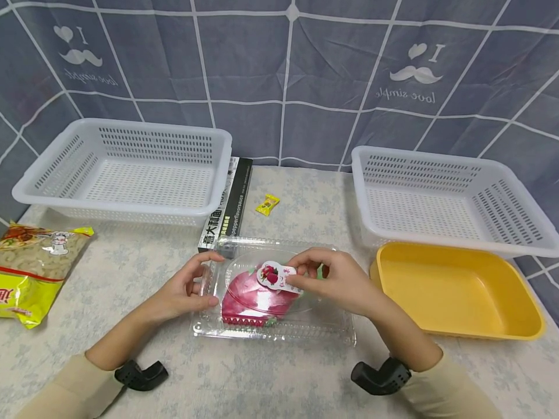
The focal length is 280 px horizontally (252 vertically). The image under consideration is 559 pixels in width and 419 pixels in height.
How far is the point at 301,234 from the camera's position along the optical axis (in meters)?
0.572

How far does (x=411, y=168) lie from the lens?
2.149 ft

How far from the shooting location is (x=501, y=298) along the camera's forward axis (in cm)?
51.5

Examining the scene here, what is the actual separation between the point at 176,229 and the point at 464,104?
24.64 inches

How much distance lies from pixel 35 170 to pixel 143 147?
21.2 cm

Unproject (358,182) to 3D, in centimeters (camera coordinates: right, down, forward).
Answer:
(15.3, -5.8, 54.5)

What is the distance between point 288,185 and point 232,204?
0.167m

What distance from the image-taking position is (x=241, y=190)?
583 mm

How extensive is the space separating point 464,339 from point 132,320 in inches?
20.14

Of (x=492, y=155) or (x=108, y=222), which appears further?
(x=492, y=155)

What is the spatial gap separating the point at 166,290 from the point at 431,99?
0.594m

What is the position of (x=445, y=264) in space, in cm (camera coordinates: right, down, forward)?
(30.8, 11.3, 53.6)

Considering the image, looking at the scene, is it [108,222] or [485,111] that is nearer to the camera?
[108,222]

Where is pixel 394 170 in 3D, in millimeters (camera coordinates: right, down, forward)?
(262, -100, 653)

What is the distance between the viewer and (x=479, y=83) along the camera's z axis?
527 mm

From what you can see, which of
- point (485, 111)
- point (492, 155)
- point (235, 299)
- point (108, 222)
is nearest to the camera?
point (235, 299)

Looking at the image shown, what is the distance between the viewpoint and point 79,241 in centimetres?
46.6

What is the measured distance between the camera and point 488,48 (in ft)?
1.541

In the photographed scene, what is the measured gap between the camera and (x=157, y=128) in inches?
23.53

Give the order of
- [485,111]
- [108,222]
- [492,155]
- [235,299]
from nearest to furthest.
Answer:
[235,299] → [108,222] → [485,111] → [492,155]

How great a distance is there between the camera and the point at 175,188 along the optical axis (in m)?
0.606

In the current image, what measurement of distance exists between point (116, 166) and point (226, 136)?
27.7cm

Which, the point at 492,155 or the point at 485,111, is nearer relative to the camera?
the point at 485,111
